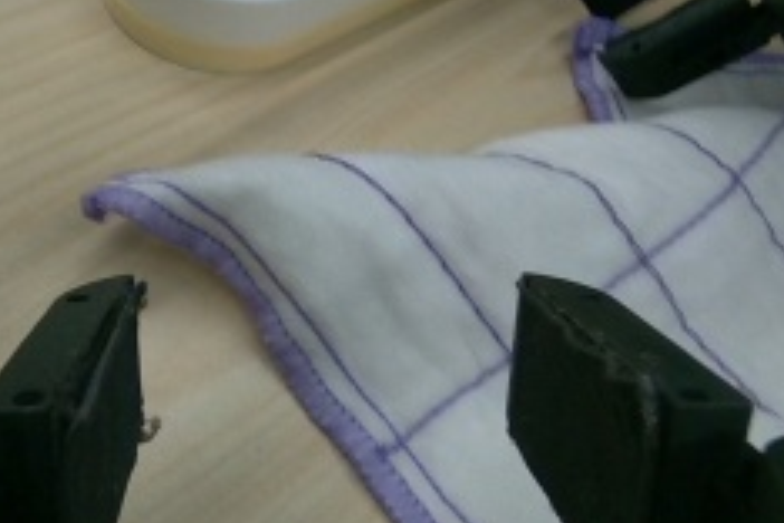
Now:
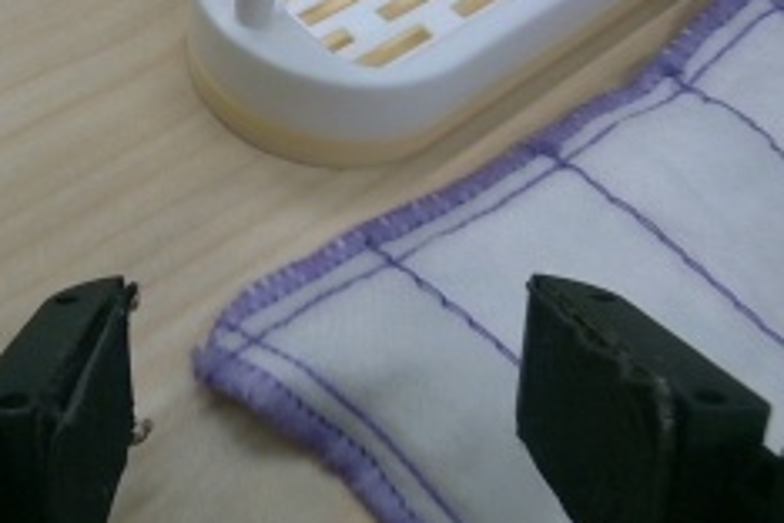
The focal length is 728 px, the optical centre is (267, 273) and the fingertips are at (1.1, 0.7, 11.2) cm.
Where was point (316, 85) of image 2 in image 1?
out of view
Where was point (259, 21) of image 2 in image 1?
out of view
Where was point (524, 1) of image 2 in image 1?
out of view
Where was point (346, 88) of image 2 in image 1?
out of view
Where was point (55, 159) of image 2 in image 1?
out of view
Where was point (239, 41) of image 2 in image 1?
out of view
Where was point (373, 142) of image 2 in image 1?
[242, 49]
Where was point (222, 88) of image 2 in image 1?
[130, 5]
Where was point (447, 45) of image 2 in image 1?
out of view
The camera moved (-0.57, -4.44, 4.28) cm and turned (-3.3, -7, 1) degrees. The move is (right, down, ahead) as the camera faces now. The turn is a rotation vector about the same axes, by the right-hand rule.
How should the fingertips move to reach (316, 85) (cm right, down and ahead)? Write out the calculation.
Match in image 1: out of view, so can't triangulate
Depth ≈ 13.5 cm
Right of the camera = (x − centre x) × depth / focal length = (316 − 267) × 13.5 / 728 = 0.9 cm
Down from the camera = (y − centre y) × depth / focal length = (85 − 273) × 13.5 / 728 = -3.5 cm
From the fingertips = (right, down, depth) − fingertips = (0.9, -3.5, 13.5) − (1.1, 0.7, 11.2) = (-0.2, -4.2, 2.3) cm
Between the fingers? no
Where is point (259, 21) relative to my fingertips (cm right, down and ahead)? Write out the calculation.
Match in image 1: out of view, so can't triangulate
Depth ≈ 13.6 cm
Right of the camera = (x − centre x) × depth / focal length = (259 − 267) × 13.6 / 728 = -0.1 cm
Down from the camera = (y − centre y) × depth / focal length = (21 − 273) × 13.6 / 728 = -4.7 cm
From the fingertips = (right, down, depth) − fingertips = (-0.1, -4.7, 13.6) − (1.1, 0.7, 11.2) = (-1.2, -5.4, 2.4) cm
Between the fingers? no
